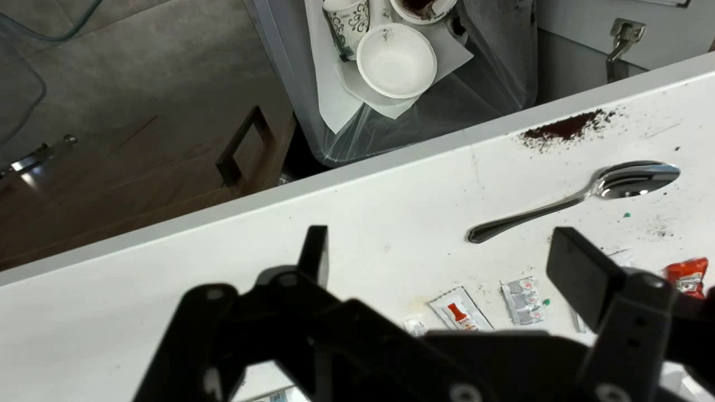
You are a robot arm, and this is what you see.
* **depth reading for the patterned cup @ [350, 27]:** 78.2 cm
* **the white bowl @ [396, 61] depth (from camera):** 80.5 cm
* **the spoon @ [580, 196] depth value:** 39.3 cm
